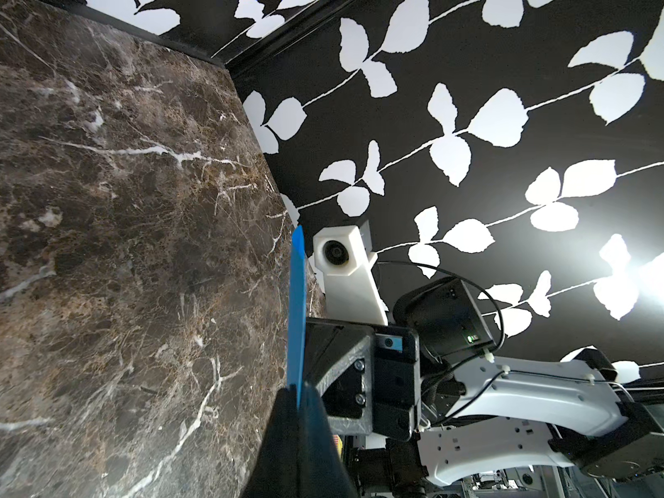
[request] What's the depth to the paper near (296,311)? Roughly is fine.
[reply] 10 cm
[request] In the image, to point at the paper near (296,311), up or down for the end effector?
[reply] up
